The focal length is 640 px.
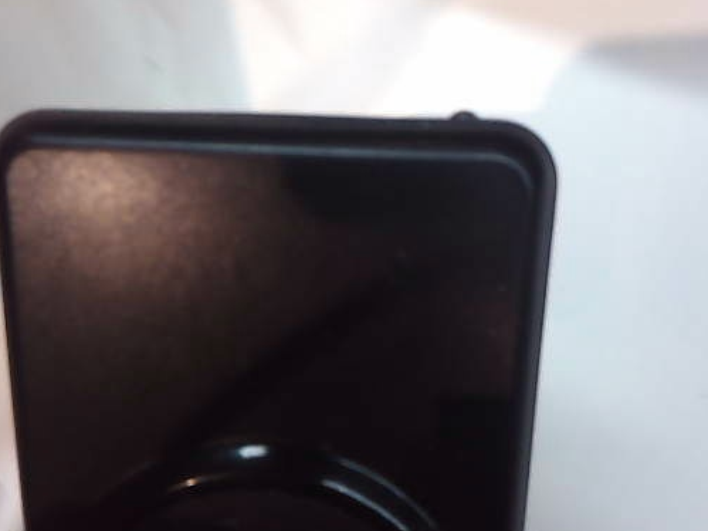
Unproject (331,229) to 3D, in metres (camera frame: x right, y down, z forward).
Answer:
(-0.003, -0.004, 0.080)

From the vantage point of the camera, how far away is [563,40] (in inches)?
7.11

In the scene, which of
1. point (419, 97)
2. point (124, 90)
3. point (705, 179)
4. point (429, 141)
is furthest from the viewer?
point (124, 90)

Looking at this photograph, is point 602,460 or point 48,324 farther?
point 602,460

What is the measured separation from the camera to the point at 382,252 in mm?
80

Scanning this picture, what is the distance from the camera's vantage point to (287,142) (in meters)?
0.079

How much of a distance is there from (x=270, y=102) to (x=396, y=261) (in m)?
0.155

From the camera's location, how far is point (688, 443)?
6.70 inches

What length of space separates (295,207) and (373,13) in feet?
0.470

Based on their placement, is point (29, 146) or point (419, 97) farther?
point (419, 97)

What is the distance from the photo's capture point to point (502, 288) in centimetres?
8.1

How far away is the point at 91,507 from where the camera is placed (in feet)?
0.281

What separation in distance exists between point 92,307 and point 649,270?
14.4 centimetres

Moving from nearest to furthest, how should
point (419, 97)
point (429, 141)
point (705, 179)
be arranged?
point (429, 141)
point (705, 179)
point (419, 97)

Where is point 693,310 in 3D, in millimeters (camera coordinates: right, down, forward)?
(87, 12, 169)

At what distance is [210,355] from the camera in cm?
8.3

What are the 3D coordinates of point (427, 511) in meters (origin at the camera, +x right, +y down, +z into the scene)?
(0.010, 0.032, 0.084)

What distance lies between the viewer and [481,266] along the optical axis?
80mm

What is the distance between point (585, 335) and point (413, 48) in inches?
3.87

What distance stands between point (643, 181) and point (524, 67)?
0.149ft

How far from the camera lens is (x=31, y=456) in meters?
0.085
